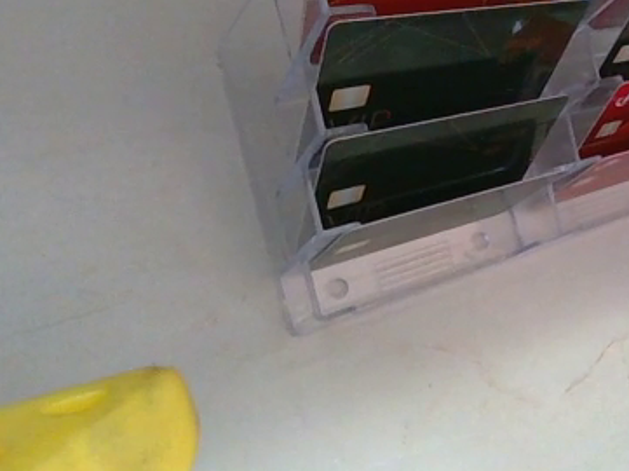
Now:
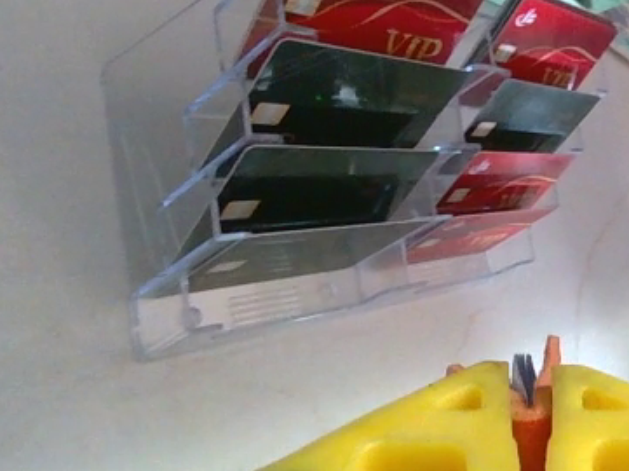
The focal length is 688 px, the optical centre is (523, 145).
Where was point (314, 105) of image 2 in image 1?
[402, 76]
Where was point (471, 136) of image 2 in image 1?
[611, 66]
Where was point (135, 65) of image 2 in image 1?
[249, 39]
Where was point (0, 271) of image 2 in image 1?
[153, 268]
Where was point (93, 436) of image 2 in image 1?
[260, 409]
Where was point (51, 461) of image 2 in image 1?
[226, 434]
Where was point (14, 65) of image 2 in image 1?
[133, 66]
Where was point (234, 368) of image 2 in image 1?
[389, 331]
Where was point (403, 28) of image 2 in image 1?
out of view
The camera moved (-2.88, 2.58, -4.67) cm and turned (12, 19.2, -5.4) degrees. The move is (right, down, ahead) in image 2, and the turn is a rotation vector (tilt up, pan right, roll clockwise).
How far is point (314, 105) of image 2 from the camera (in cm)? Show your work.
Match in image 1: (402, 76)
Lens distortion: small
With the camera's turn undone = (402, 76) rotated by (-12, -19.2, 5.4) degrees = (140, 198)
Disparity in x = 140 - 314 = -174 px
Pixels from centre = 140 - 523 = -383 px
Depth = (focal length · move right - pixels from centre · move ahead) / disparity = (688 · (-2.88) - (-383) · (-4.67)) / (-174) = (-1981.44 - 1788.61) / (-174) = -3770.05 / (-174) = 21.7 cm
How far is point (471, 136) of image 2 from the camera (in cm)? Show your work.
Match in image 1: (611, 66)
Lens distortion: small
With the camera's turn undone = (611, 66) rotated by (-12, -19.2, 5.4) degrees = (378, 209)
Disparity in x = 378 - 471 = -93 px
Pixels from centre = 378 - 523 = -145 px
Depth = (focal length · move right - pixels from centre · move ahead) / disparity = (688 · (-2.88) - (-145) · (-4.67)) / (-93) = (-1981.44 - 677.15) / (-93) = -2658.59 / (-93) = 28.6 cm
